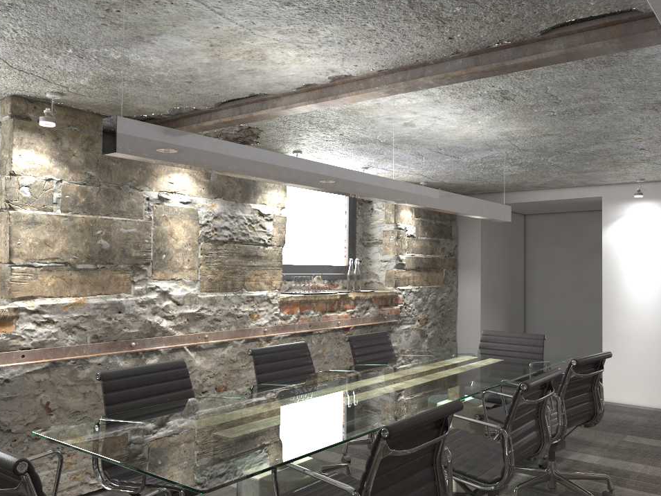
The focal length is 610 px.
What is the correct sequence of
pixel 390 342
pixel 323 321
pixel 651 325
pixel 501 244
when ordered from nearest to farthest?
pixel 390 342, pixel 323 321, pixel 651 325, pixel 501 244

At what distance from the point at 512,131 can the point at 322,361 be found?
2409 mm

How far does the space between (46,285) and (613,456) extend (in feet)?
12.6

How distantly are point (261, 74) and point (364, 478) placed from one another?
180 cm

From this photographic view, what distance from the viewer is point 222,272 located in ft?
13.9

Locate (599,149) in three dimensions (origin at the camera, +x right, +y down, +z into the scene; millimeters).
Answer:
(1923, -699, 4373)

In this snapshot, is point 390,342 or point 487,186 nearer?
point 390,342

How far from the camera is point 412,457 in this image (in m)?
2.01

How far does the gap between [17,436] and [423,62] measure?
2683mm

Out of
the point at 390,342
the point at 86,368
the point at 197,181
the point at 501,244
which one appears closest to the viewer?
the point at 86,368

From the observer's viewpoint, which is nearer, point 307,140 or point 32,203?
point 32,203

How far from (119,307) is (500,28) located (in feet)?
8.42

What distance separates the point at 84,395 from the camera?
3409mm

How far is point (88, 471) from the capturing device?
341cm

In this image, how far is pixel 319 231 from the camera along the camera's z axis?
18.7ft

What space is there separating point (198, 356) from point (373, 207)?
2.72 meters

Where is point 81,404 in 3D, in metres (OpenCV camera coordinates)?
(-1.37, 0.86, 3.39)

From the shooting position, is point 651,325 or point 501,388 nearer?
point 501,388

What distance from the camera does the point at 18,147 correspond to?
10.3 feet

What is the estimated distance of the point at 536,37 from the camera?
2.27 metres

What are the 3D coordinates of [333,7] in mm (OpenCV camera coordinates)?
(12, -799, 2044)

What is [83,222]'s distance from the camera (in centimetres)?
341

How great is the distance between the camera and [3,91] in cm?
308
